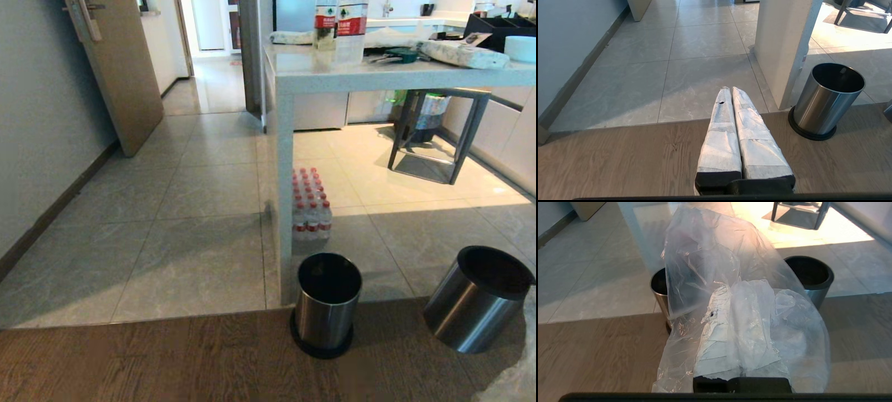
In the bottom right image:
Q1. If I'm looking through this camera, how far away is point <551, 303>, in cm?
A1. 111.2 cm

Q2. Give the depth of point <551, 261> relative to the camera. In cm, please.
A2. 144.9 cm

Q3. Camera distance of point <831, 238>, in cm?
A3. 142.7 cm

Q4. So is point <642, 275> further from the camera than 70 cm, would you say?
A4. yes

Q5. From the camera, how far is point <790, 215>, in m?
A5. 1.743 m

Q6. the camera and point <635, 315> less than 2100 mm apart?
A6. yes

